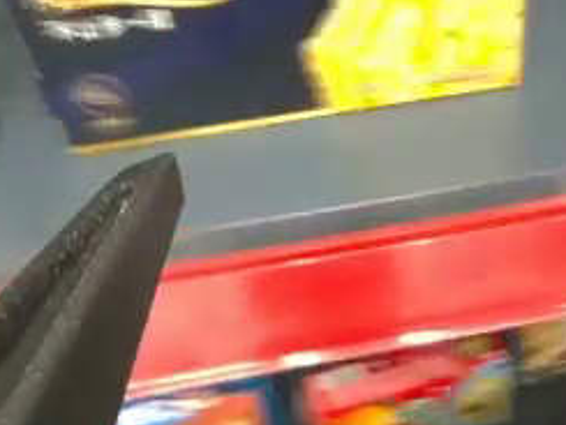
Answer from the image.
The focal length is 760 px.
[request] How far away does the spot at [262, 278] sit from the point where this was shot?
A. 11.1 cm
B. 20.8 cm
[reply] B
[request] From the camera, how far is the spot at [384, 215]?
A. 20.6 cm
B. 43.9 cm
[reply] A
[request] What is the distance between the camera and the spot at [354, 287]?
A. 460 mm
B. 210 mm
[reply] B
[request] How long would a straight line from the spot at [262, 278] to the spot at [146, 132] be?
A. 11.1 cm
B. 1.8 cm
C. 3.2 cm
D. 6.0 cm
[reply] D
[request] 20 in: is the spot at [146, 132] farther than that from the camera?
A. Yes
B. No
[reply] B
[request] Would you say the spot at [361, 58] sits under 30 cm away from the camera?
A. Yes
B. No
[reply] A
